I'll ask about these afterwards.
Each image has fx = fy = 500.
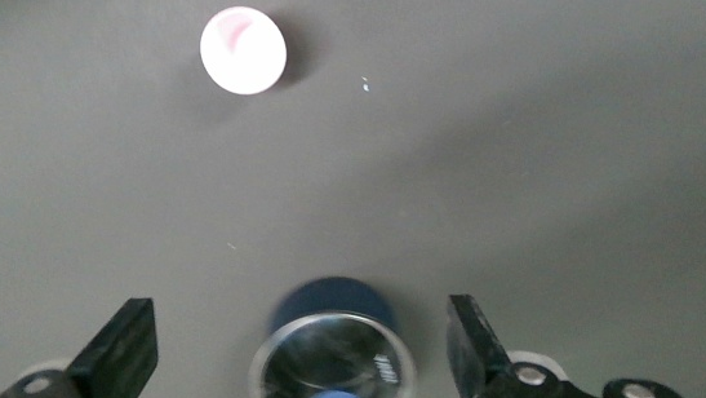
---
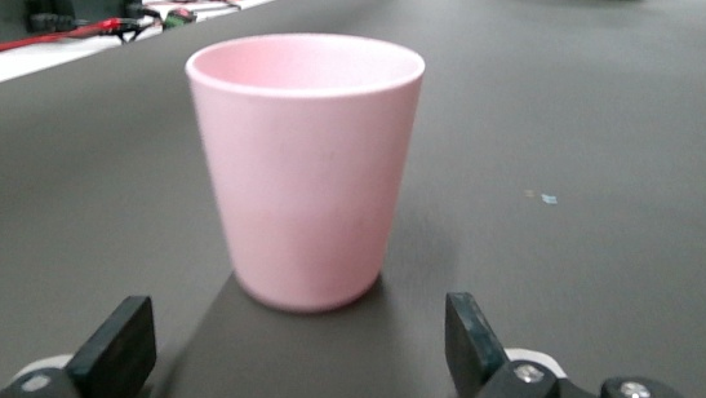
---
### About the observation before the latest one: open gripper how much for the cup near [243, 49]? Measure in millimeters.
78 mm

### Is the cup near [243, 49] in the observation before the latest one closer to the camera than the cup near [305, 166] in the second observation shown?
no

